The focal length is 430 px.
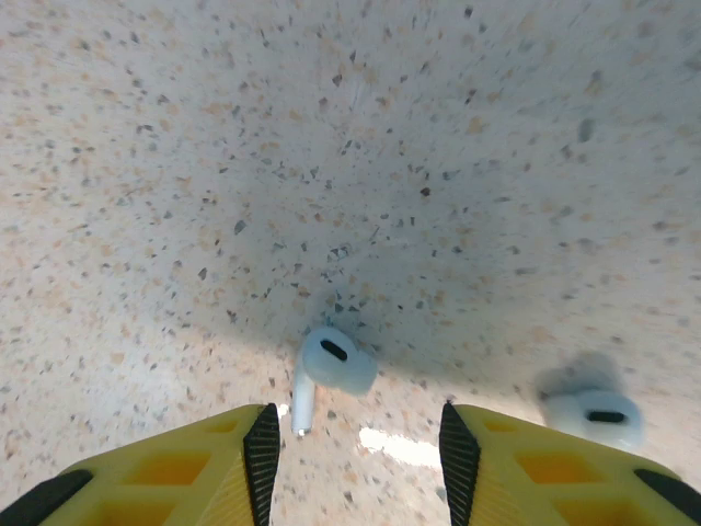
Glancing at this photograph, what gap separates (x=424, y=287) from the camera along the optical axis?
117 millimetres

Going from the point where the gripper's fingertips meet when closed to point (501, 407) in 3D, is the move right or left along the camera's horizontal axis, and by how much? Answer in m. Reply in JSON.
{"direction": "right", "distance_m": 0.039}

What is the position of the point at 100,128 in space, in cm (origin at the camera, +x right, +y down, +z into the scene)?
(-7.8, -4.3, 13.1)

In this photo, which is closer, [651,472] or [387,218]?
[651,472]

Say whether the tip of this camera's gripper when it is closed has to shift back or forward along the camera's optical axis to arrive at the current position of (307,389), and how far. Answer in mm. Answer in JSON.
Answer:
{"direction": "forward", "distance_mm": 28}

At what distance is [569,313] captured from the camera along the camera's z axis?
11.0 cm

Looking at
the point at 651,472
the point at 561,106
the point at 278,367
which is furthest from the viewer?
the point at 278,367

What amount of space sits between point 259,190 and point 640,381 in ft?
0.373

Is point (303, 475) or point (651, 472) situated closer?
point (651, 472)

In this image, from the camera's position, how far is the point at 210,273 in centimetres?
12.9

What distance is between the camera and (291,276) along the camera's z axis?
0.124 metres

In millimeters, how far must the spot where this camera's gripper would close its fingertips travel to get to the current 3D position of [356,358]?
23

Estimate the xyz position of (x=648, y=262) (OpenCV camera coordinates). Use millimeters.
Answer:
(73, -1, 105)

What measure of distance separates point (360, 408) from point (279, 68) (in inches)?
3.88

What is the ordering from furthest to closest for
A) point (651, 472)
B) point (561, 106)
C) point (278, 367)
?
point (278, 367)
point (561, 106)
point (651, 472)

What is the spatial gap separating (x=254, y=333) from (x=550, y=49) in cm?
10.9

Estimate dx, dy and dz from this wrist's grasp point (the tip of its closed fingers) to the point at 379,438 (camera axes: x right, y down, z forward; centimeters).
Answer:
(0.7, 1.5, 3.1)

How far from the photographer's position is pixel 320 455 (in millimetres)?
128

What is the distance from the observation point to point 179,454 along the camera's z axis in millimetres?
70

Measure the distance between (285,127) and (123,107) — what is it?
52 mm

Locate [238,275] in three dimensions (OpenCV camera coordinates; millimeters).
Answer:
(-34, 2, 127)

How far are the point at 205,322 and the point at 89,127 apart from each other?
7.0 cm

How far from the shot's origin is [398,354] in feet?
0.394

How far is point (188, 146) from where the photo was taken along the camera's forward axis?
126mm

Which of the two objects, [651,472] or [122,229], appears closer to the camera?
[651,472]

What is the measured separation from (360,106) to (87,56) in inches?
3.41

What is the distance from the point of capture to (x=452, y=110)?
110 millimetres
